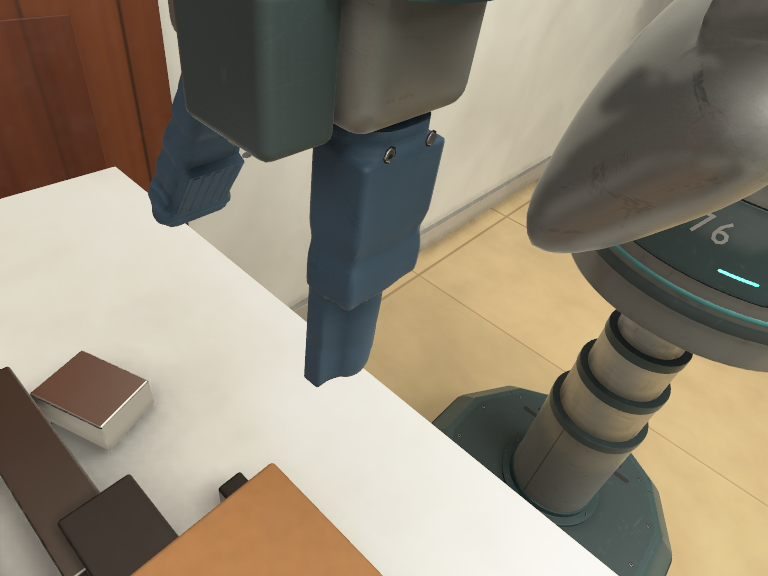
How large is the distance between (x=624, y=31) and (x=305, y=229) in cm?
193.7

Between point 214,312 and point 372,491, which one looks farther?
point 214,312

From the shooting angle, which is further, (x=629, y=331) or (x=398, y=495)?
(x=629, y=331)

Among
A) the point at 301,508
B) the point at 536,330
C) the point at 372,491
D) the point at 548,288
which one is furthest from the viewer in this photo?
the point at 548,288

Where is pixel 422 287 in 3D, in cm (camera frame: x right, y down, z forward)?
(13.1, -0.2, 173.0)

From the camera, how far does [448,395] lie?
1.404 m

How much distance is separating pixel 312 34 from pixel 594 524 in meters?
1.087

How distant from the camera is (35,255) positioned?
47.9 centimetres

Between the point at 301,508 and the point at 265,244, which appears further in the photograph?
the point at 265,244

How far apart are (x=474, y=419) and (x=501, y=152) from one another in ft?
4.071

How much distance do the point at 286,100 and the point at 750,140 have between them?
82mm

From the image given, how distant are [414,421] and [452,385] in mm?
1059

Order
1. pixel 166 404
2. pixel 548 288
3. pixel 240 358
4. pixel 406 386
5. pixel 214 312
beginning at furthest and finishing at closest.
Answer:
pixel 548 288 > pixel 406 386 > pixel 214 312 > pixel 240 358 > pixel 166 404

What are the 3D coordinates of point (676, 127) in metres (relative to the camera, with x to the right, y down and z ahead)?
(0.047, -0.026, 0.081)

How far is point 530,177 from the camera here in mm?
2357

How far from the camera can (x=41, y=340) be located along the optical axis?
0.408 metres

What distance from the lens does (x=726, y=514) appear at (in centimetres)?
125.1

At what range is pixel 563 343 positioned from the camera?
1622 mm

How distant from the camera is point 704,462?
4.453ft

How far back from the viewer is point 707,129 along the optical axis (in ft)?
0.252

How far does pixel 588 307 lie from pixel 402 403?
60.25 inches

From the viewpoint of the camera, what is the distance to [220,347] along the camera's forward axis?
1.405 feet

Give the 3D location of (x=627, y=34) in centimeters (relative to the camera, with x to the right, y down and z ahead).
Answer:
(113.7, -118.4, 238.1)
